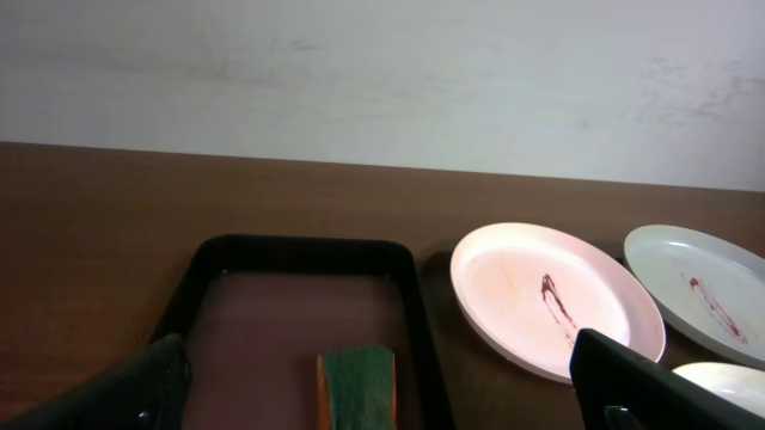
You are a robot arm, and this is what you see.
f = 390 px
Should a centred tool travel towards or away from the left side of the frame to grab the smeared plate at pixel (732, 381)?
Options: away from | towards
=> away from
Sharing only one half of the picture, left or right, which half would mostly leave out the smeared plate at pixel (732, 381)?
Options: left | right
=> left
